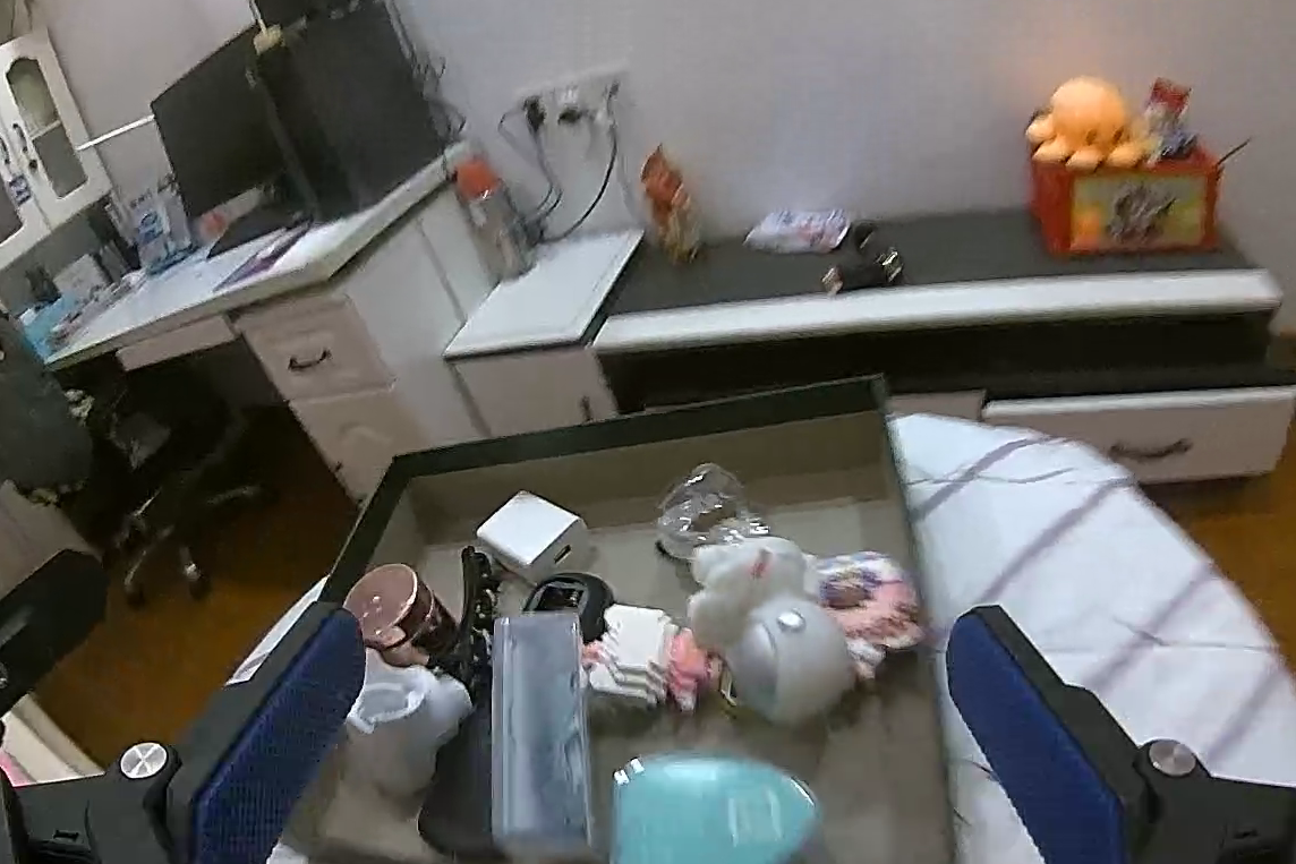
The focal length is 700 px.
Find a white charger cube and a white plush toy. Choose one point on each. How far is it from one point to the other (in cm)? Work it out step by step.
White charger cube: at (535, 536), depth ≈ 35.4 cm
White plush toy: at (735, 576), depth ≈ 24.5 cm
Offset across the image ≈ 9.0 cm
Depth offset = 35.4 - 24.5 = 10.9 cm
Total distance = √(offset across the image² + depth offset²) = √(9.0² + 10.9²) = 14.1 cm
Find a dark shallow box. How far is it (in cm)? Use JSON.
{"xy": [811, 453], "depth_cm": 34.2}
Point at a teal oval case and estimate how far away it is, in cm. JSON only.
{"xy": [698, 821], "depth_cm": 20.4}
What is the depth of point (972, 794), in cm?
20.9
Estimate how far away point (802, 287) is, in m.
1.147
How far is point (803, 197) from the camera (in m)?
1.307
